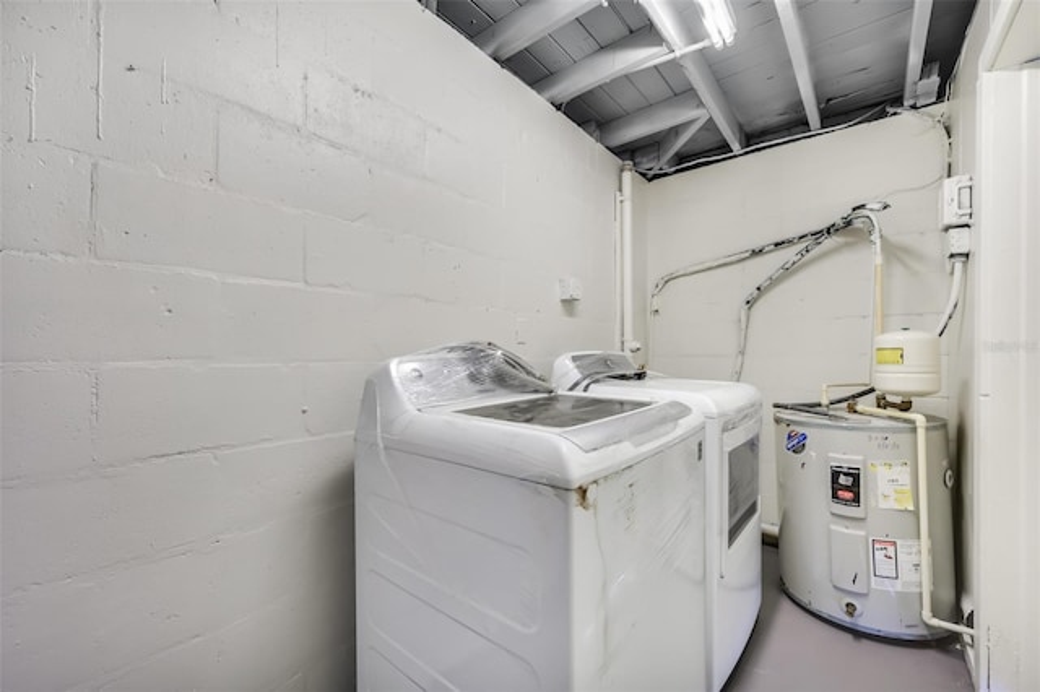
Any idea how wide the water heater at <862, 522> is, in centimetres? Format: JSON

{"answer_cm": 59.5}

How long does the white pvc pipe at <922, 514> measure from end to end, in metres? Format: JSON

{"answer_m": 0.717}

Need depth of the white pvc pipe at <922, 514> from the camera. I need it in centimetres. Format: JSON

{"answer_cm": 162.1}

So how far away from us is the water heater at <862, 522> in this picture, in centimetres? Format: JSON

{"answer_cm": 171.2}

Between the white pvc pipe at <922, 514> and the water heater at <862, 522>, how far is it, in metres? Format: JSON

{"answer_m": 0.169}

